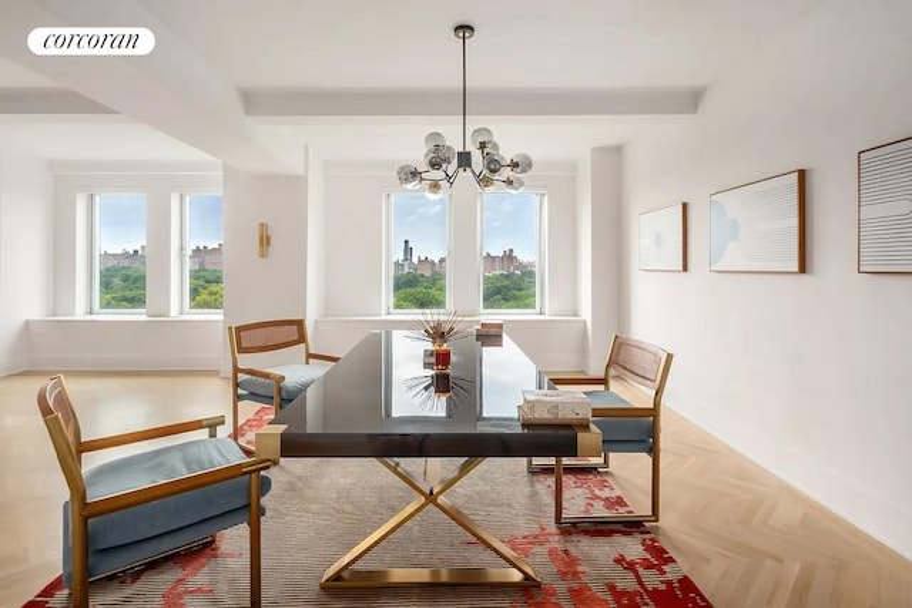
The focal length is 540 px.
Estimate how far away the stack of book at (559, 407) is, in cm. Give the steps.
Endpoints: (518, 407), (591, 406)
Real size ≈ 21.3 cm
Size in the image = √((591 - 518)² + (407 - 406)²) = 73 px
Distance = focal length · real size / size in the image = 540 · 21.3 / 73 = 157.6 cm
